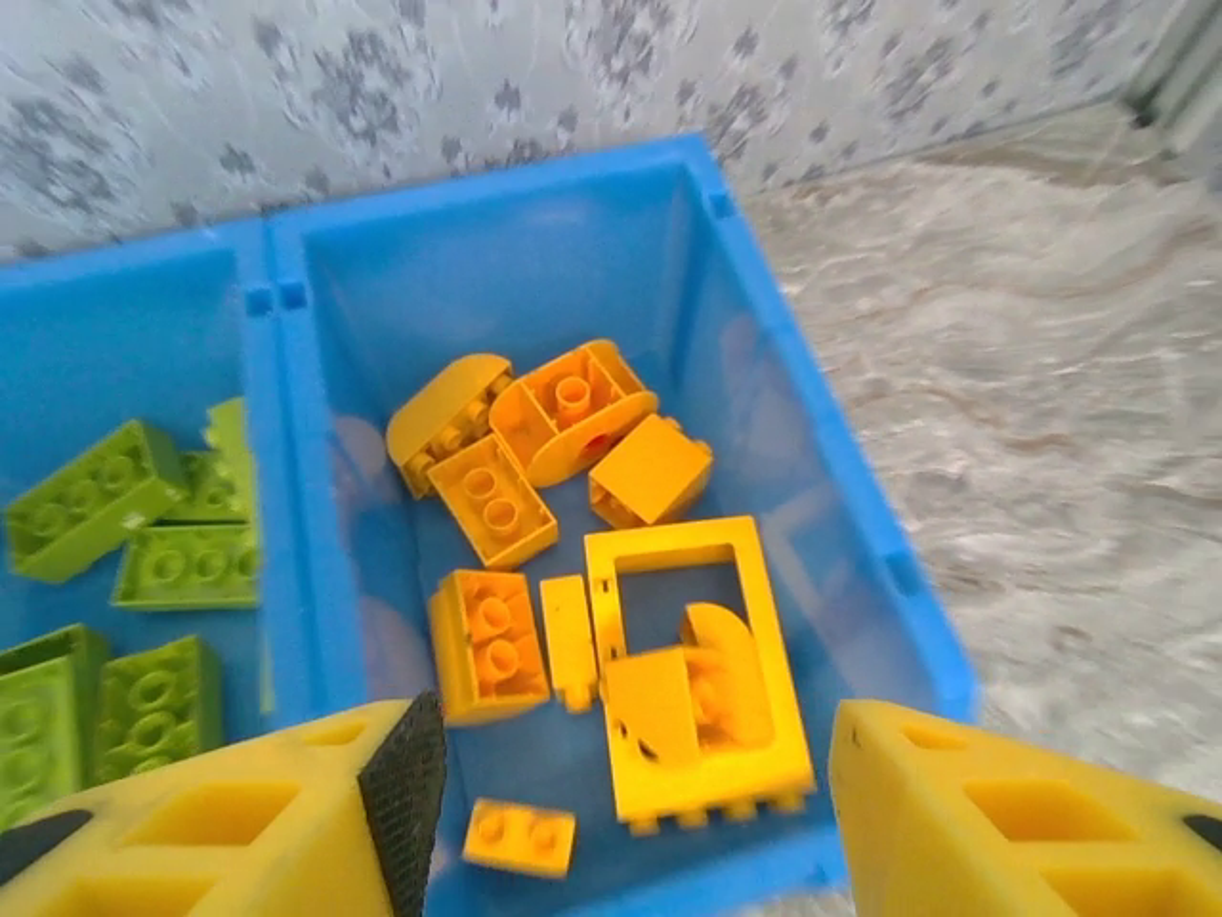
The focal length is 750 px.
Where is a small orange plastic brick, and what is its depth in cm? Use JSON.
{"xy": [520, 839], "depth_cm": 22.3}
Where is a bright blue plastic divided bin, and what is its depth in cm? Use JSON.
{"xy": [625, 247], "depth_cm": 28.8}
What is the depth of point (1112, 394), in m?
0.355
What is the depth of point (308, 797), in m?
0.066
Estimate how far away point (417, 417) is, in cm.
29.9
